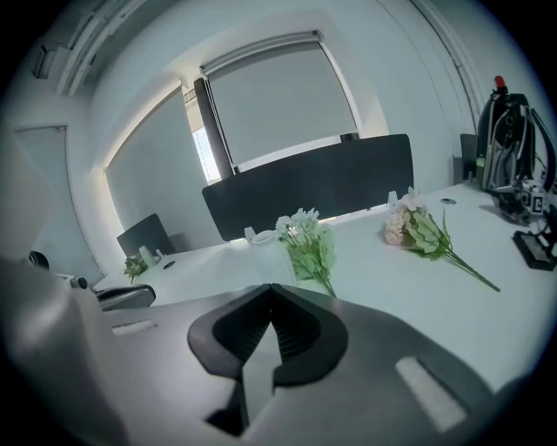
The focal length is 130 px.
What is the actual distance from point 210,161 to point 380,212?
86.5 cm

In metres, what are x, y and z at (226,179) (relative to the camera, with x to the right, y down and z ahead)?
(-0.169, -0.144, 0.428)

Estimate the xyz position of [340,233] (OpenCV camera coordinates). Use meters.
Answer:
(0.192, 0.039, 0.363)

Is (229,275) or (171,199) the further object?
(171,199)

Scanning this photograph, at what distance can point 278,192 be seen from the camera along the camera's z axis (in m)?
0.42

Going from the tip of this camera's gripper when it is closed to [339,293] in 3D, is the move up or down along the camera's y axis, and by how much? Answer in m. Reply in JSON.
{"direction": "down", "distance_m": 0.071}

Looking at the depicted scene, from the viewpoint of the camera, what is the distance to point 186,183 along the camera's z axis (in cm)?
65.7

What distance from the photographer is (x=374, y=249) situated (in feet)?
0.84

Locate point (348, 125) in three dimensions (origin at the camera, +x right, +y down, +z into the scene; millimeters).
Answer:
(370, -483, 533)

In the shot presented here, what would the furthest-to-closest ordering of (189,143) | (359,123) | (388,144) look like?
(189,143), (359,123), (388,144)

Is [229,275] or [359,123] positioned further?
[359,123]

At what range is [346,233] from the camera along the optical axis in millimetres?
353

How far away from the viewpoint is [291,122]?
0.56m

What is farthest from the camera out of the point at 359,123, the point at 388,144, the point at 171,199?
the point at 171,199

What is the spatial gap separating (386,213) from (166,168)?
3.659ft

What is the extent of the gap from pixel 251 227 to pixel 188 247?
24.84 inches

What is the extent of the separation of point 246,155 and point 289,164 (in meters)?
0.35

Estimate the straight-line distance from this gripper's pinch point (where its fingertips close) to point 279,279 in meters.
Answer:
0.10

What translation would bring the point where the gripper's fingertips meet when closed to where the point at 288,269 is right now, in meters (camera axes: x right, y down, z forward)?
(0.028, 0.026, 0.097)

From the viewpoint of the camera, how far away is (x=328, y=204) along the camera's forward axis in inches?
16.53

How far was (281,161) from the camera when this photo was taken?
1.275 ft

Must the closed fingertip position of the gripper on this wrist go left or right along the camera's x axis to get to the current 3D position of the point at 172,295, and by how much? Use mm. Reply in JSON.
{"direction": "left", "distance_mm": 301}

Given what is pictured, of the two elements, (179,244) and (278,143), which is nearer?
(278,143)

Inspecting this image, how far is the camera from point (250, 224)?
0.48 m

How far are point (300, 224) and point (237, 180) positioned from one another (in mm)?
276

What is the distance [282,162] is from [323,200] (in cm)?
18.1

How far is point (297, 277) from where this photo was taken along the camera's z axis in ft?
0.78
